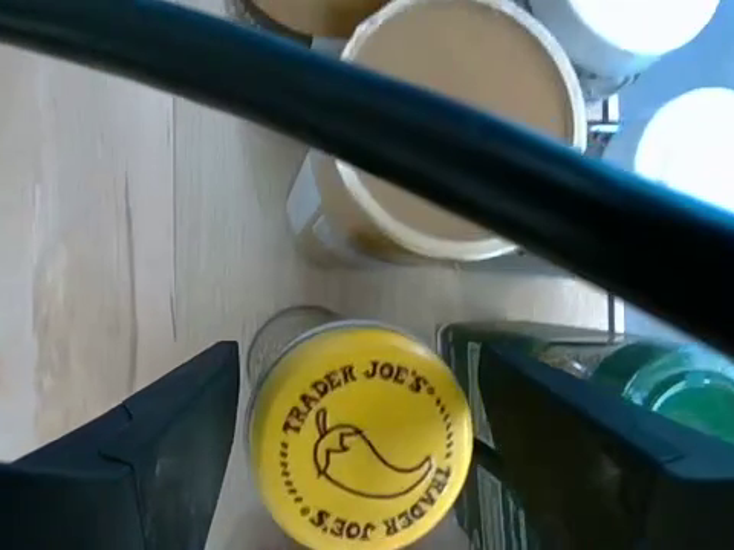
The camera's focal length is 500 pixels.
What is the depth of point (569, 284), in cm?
22.6
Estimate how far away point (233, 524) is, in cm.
20.4
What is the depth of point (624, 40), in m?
0.11
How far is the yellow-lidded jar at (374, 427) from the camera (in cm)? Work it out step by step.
True size ≈ 4.6 cm
Edge pixels: (246, 427), (471, 427)
Size in pixels = 471 − 246 = 225 px
Depth = focal length × true size ÷ size in pixels = 500 × 4.6 ÷ 225 = 10.2 cm
